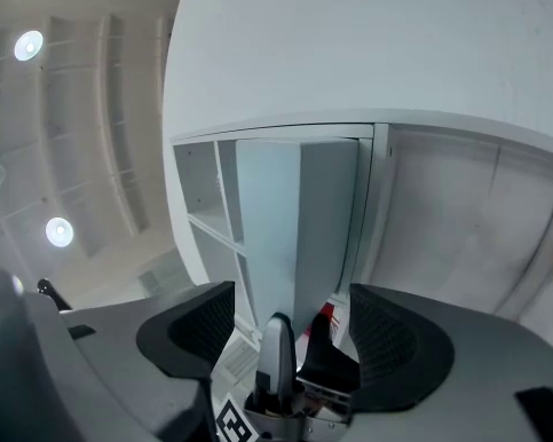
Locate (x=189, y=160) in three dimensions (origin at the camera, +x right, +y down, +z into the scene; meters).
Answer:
(-0.339, -0.222, 0.612)

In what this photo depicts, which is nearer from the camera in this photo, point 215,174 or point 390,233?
point 390,233

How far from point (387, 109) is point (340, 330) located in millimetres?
417

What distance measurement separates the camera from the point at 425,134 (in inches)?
10.69

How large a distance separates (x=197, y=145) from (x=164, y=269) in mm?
4416

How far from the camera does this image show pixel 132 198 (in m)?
3.248

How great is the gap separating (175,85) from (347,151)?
133.3cm

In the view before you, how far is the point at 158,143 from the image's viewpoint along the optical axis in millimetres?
3868

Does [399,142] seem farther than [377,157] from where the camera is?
Yes

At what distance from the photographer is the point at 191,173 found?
0.635 metres

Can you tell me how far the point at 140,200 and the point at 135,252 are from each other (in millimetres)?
1136

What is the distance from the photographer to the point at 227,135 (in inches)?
12.58

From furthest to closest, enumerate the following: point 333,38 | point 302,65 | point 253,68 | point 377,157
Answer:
1. point 253,68
2. point 302,65
3. point 333,38
4. point 377,157

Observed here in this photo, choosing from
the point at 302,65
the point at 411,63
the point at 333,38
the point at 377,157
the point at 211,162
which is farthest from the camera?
the point at 211,162

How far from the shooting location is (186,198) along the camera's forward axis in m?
0.650

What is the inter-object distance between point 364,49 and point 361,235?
0.416 meters

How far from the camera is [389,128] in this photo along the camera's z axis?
0.153m

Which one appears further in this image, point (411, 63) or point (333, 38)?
point (333, 38)

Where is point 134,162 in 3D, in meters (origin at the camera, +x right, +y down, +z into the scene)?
(-3.587, -1.351, 3.587)

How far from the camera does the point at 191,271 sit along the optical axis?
2.555 m

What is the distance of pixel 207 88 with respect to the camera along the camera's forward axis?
2.177 ft

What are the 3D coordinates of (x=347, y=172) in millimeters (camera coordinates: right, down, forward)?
(78, -53, 176)

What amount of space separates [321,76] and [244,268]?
0.598 metres
